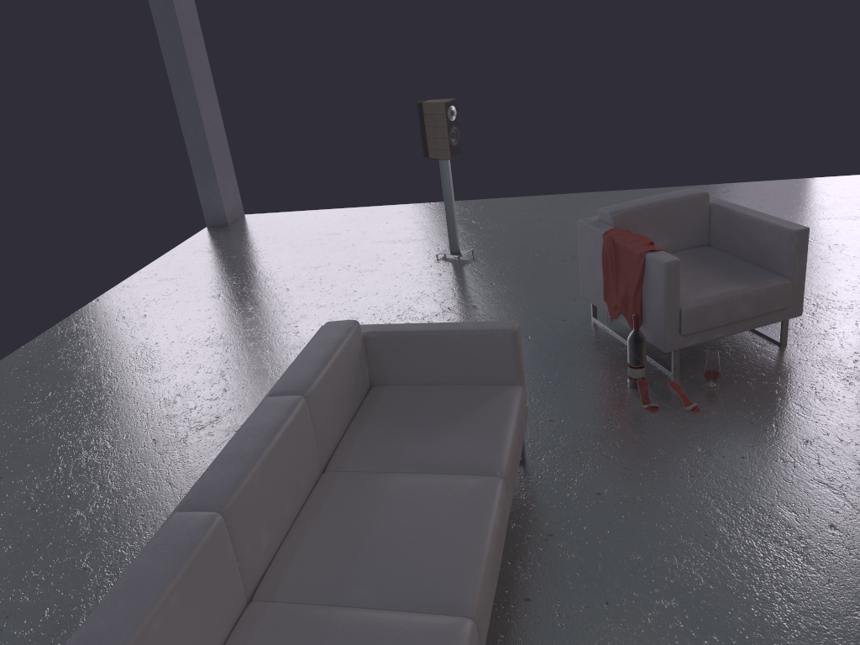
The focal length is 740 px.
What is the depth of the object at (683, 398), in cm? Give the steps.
Edge pixels: (668, 381), (697, 413)
Real size ≈ 23.0 cm
Apparent size = √((697 - 668)² + (413 - 381)²) = 43 px
Distance = focal length × real size / apparent size = 740 × 23.0 / 43 = 395.8 cm
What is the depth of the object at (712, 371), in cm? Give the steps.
Edge pixels: (711, 348), (711, 389)
Real size ≈ 22.5 cm
Apparent size = 389 - 348 = 41 px
Distance = focal length × real size / apparent size = 740 × 22.5 / 41 = 406.1 cm
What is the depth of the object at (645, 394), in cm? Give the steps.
Edge pixels: (638, 379), (654, 412)
Real size ≈ 20.3 cm
Apparent size = √((654 - 638)² + (412 - 379)²) = 37 px
Distance = focal length × real size / apparent size = 740 × 20.3 / 37 = 406.0 cm
